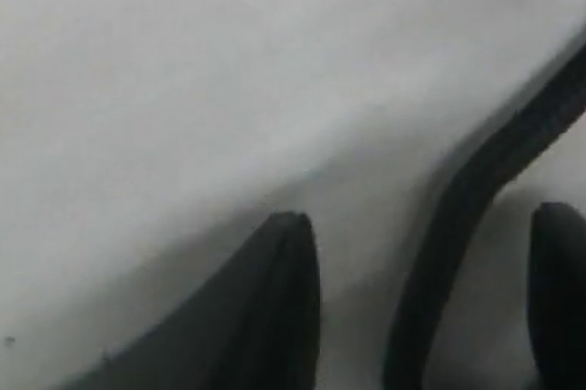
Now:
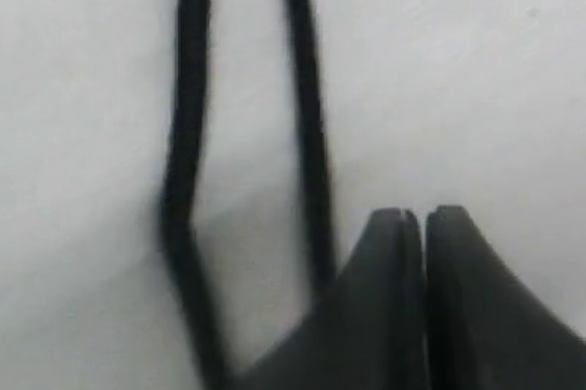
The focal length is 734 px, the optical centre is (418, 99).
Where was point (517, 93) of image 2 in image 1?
out of view
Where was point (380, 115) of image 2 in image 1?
out of view
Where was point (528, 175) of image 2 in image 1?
out of view
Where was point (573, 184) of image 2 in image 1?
out of view
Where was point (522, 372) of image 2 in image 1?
on the gripper
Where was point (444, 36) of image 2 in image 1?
out of view
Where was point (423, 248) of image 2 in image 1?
on the gripper
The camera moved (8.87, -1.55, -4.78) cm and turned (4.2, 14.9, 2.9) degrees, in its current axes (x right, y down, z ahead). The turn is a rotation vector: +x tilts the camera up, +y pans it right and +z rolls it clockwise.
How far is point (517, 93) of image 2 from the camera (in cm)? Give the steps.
Match in image 1: out of view, so can't triangulate
Depth by eye ≈ 20.6 cm
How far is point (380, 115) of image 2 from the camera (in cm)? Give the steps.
Match in image 1: out of view, so can't triangulate
Depth by eye ≈ 19.9 cm
